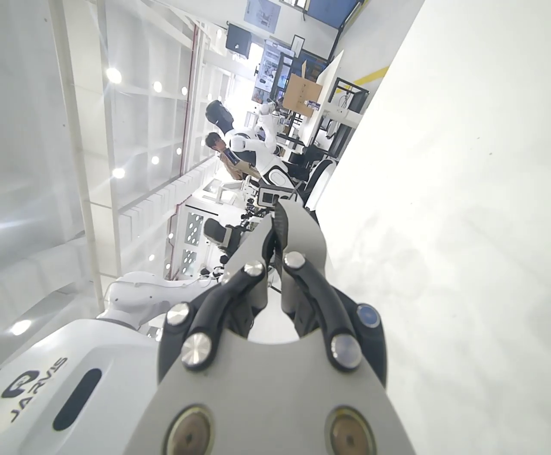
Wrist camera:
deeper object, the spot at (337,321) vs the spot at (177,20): The spot at (177,20)
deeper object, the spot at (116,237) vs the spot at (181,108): The spot at (181,108)
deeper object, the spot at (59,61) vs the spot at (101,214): The spot at (101,214)
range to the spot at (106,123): 2.9 metres
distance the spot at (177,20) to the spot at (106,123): 2.9 metres
